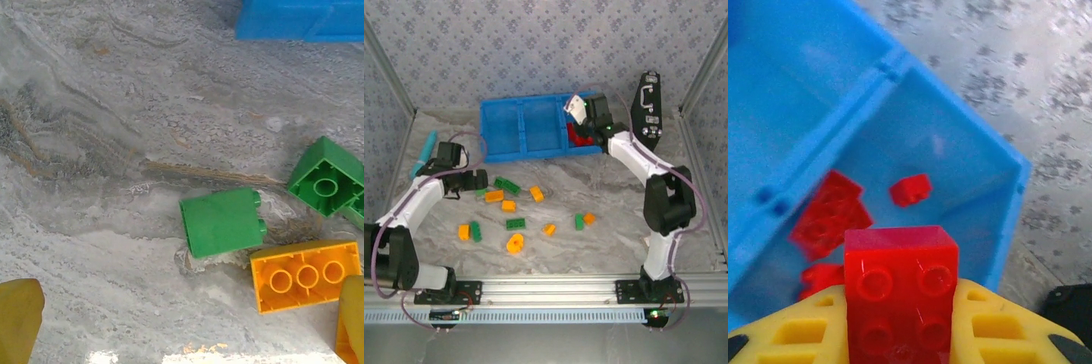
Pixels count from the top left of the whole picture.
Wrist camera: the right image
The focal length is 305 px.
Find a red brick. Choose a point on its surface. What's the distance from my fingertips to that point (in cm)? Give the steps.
Where the fingertips would meet: pixel (897, 301), depth ≈ 9.3 cm
Red brick: pixel (901, 268), depth ≈ 7.7 cm
Ahead = object depth - fingertip depth = 7.7 - 9.3 = -1.6 cm
Right of the fingertips ≈ 0.1 cm
Down from the fingertips ≈ -1.5 cm
Distance = √(ahead² + right² + down²) = √((-1.6)² + 0.1² + (-1.5)²) = 2.2 cm
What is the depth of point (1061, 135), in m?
0.298
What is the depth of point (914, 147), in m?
0.313
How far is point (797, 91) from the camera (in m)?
0.313
